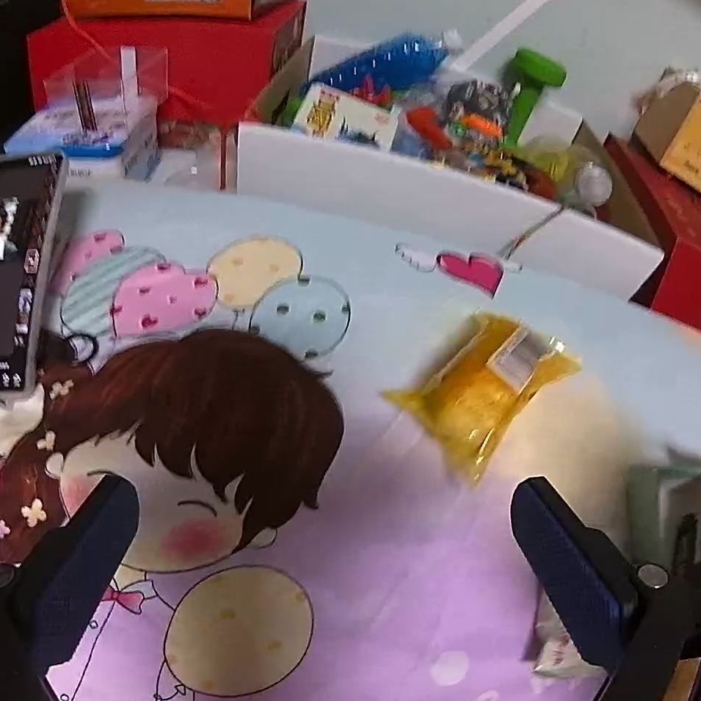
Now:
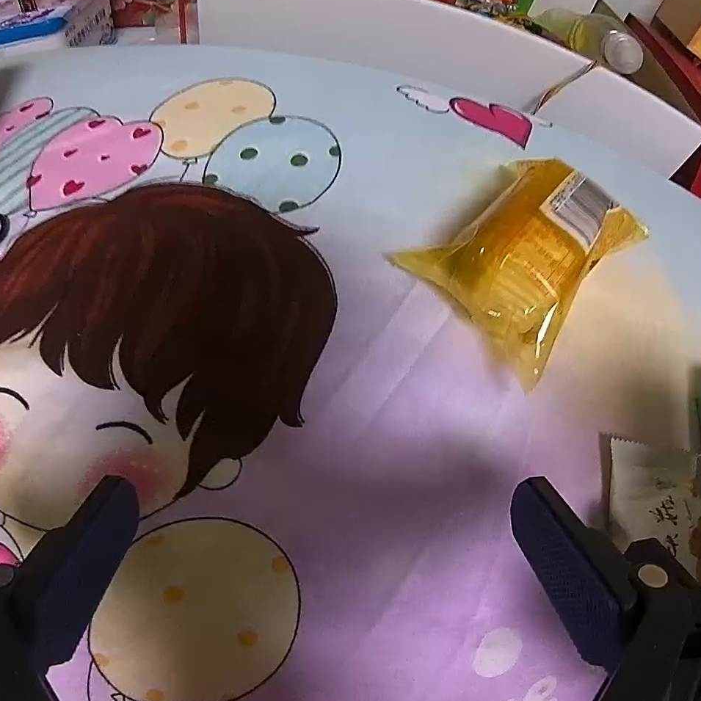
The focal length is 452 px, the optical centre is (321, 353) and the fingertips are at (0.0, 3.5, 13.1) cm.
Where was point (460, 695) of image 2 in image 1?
[423, 698]
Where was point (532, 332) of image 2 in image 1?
[476, 449]
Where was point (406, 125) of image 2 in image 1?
[400, 283]
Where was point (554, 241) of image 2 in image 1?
[495, 386]
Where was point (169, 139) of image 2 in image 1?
[222, 290]
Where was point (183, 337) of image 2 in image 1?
[239, 446]
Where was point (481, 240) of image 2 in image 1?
[442, 388]
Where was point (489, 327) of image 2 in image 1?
[448, 445]
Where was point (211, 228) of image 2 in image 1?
[256, 369]
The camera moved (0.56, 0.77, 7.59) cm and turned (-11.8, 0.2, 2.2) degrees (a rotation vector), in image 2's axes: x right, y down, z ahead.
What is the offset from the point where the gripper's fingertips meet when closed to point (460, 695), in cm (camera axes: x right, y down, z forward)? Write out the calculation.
Same point in image 1: (423, 698)
Lens distortion: too large to triangulate
Estimated depth ≈ 11.2 cm
Right of the camera ≈ 4.6 cm
Down from the camera ≈ 11.3 cm
Offset = (right, down, depth) - fingertips = (4.6, 11.3, 11.2) - (0.0, 3.5, 13.1) = (4.6, 7.8, -1.9) cm
Between the fingers? no
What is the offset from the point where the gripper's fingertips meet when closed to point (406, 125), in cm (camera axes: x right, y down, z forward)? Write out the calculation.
Same point in image 1: (400, 283)
Lens distortion: too large to triangulate
Estimated depth ≈ 20.6 cm
Right of the camera ≈ 4.3 cm
Down from the camera ≈ -11.6 cm
Offset = (right, down, depth) - fingertips = (4.3, -11.6, 20.6) - (0.0, 3.5, 13.1) = (4.3, -15.1, 7.5) cm
Between the fingers? no
